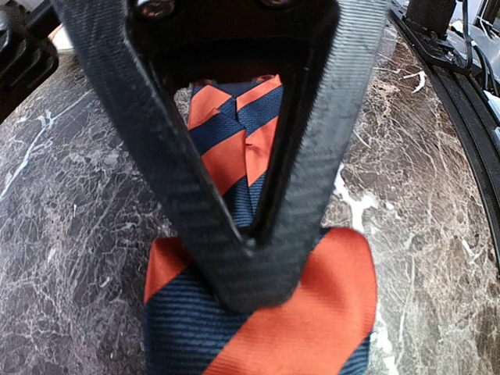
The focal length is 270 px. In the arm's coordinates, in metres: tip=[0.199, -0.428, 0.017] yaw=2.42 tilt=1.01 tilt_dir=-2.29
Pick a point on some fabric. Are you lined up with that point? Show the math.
Fabric: at (316, 333)
Where the gripper would land if lowered vertically: (249, 330)
Gap right in the image ≈ 0.014 m
Gap up in the image ≈ -0.005 m
Image right, in the arm's axes = (cos(yaw), sin(yaw)) = (cos(2.42), sin(2.42)) = (-0.751, 0.661)
Image up, in the arm's axes = (-sin(yaw), cos(yaw)) = (-0.661, -0.751)
Move = gap right · image right + gap up · image up = 0.014 · (-0.751, 0.661) + (-0.005) · (-0.661, -0.751) = (-0.007, 0.013) m
Goal = tip + move = (0.199, -0.428) + (-0.007, 0.013) = (0.192, -0.415) m
Distance to move = √((-0.007)² + 0.013²) = 0.015 m
Lined up (within 0.02 m)? 0.015 < 0.02, so yes
